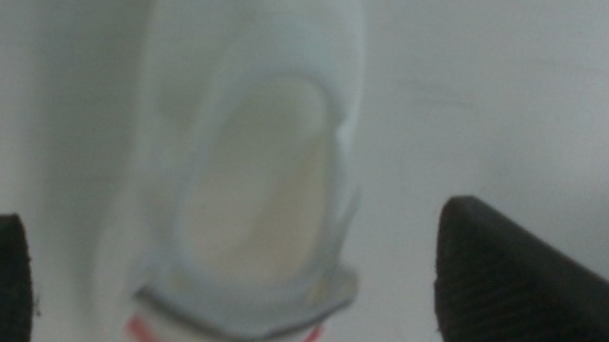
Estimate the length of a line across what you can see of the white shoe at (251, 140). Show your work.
Physical size: about 4.9 cm
Edges: (134, 137), (349, 143)
Size in the image = sqrt((349 - 134)^2 + (143 - 137)^2) = 215 px
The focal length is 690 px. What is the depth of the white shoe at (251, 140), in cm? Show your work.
Depth = focal length * physical size / size in the image = 690 * 4.9 / 215 = 15.7 cm
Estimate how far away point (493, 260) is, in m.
0.099
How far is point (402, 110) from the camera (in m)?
0.156
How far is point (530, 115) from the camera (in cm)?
15.6
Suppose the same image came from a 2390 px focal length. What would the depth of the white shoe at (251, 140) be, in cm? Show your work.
Depth = focal length * physical size / size in the image = 2390 * 4.9 / 215 = 54.5 cm
